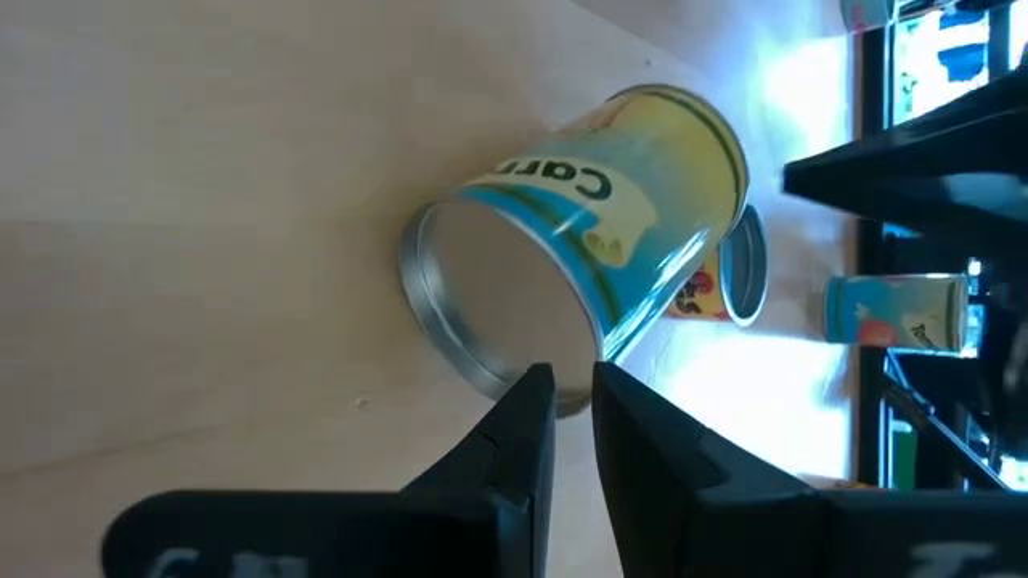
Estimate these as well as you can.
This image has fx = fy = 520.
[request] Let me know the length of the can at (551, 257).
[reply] 11.3cm
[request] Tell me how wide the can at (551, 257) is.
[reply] 5.7cm
